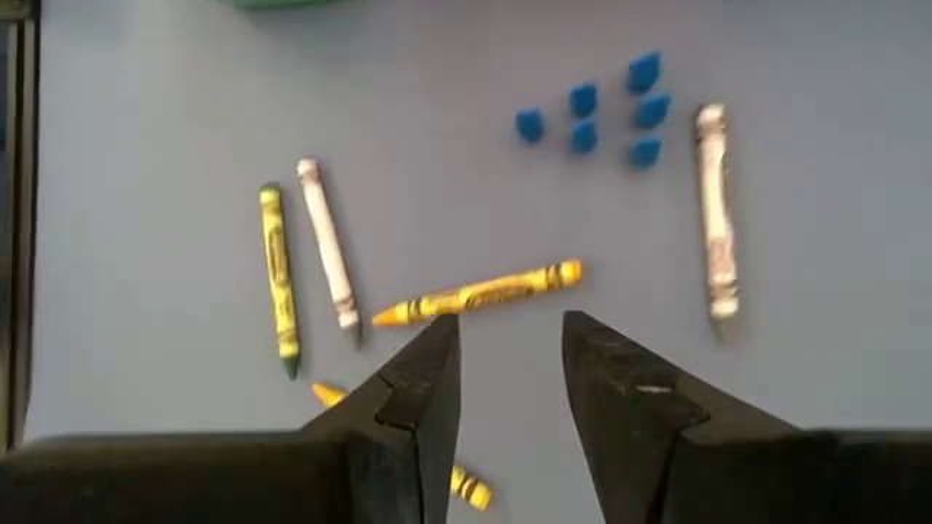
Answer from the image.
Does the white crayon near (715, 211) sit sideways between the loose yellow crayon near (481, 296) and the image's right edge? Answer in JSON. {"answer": "yes"}
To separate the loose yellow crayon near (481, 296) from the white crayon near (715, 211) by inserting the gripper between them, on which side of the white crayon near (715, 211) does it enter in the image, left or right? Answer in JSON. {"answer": "left"}
